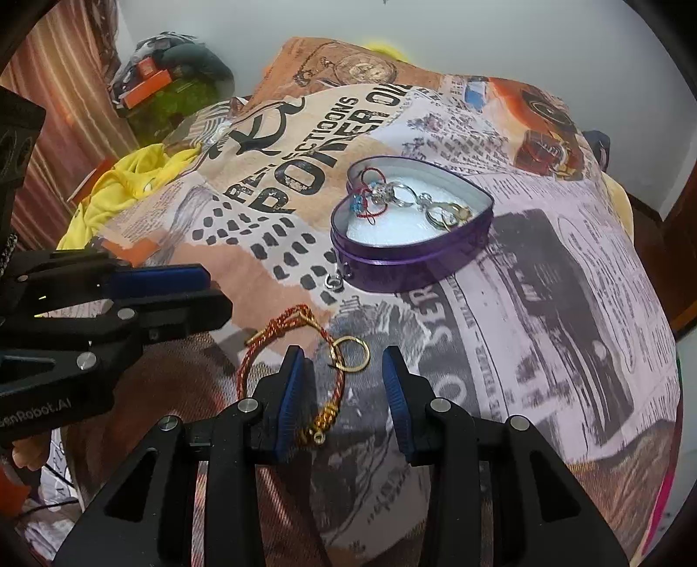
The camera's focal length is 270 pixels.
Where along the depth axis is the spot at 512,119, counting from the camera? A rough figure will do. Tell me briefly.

35 cm.

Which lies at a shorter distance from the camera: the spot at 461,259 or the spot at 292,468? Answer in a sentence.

That's the spot at 292,468.

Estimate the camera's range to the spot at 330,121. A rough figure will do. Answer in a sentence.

It's about 26 cm away.

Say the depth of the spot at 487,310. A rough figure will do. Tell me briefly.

Looks like 13 cm.

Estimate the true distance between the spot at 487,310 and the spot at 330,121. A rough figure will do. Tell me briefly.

Straight line: 25 cm.

